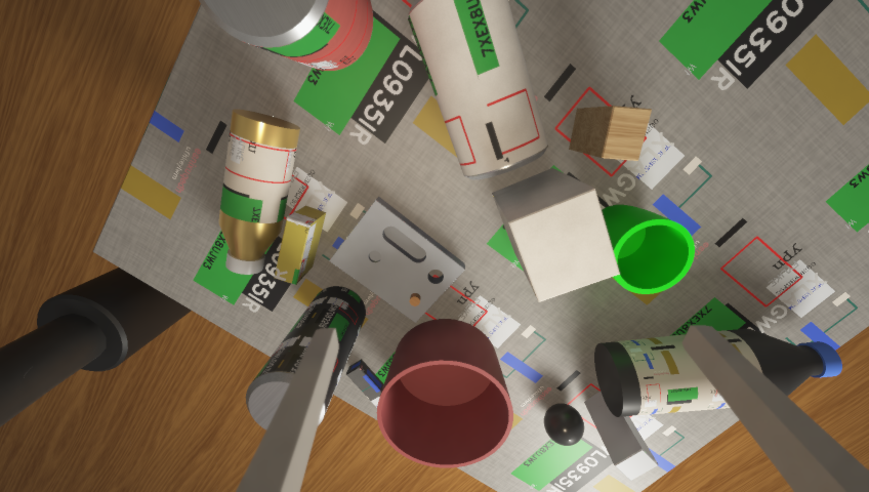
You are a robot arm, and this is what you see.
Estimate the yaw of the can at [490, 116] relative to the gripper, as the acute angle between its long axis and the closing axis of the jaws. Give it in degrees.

69

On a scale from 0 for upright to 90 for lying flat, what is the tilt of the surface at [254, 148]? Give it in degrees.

79

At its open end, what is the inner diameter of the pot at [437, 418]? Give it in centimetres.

11.0

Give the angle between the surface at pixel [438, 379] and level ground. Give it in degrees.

0

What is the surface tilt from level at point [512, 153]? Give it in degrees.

5

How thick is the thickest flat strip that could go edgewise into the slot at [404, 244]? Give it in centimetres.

1.5

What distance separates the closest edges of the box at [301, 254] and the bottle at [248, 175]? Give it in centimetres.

1.0

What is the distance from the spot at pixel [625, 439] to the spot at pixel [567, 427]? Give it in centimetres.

5.2

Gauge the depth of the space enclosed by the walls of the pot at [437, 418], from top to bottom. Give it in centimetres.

6.7

